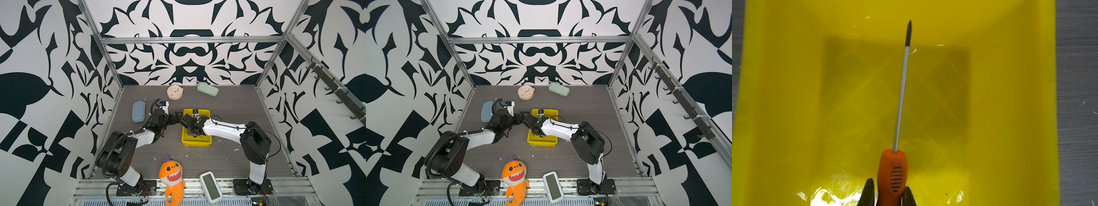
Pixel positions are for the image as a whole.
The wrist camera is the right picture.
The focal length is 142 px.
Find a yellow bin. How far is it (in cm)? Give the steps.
Pixel: (766, 94)
Edges: (736, 111), (1056, 111)
Size in pixels = 1056 - 736 = 320 px
Real size ≈ 16.3 cm
Distance = focal length * real size / size in pixels = 142 * 16.3 / 320 = 7.2 cm
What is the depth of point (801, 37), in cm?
9.7
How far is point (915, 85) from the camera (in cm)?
13.7
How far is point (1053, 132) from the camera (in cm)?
7.8
